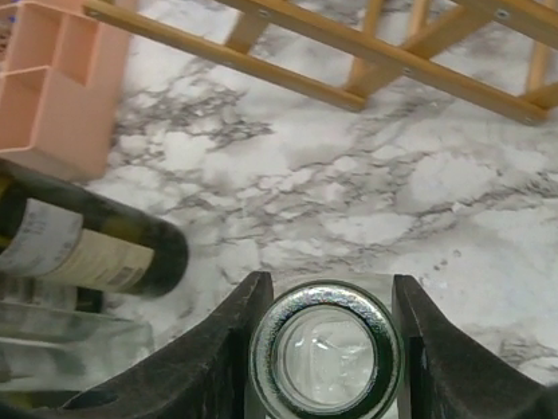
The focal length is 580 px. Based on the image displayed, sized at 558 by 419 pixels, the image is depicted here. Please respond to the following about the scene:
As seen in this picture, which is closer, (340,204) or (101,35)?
(340,204)

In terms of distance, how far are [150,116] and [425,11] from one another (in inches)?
12.95

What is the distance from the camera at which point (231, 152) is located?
560 millimetres

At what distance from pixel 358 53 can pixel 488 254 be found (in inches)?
6.90

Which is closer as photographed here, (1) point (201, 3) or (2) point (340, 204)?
(2) point (340, 204)

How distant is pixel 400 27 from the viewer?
0.51 metres

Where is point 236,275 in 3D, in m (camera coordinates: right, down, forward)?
(-0.035, 0.058, 0.522)

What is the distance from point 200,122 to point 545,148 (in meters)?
0.33

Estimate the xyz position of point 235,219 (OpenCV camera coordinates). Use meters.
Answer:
(-0.037, 0.009, 0.538)

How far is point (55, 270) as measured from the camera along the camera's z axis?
0.44 metres

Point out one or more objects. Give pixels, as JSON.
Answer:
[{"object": "clear glass wine bottle", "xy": [326, 359]}]

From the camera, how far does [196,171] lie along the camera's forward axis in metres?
0.57

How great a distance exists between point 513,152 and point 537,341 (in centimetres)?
14.3

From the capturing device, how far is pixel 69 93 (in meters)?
0.60

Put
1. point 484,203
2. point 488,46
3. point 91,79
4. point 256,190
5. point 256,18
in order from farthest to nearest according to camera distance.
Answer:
point 91,79, point 256,190, point 488,46, point 484,203, point 256,18

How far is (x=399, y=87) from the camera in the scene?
49.2cm

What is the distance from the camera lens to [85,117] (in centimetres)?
61.2

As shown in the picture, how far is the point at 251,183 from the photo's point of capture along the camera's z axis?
21.28 inches
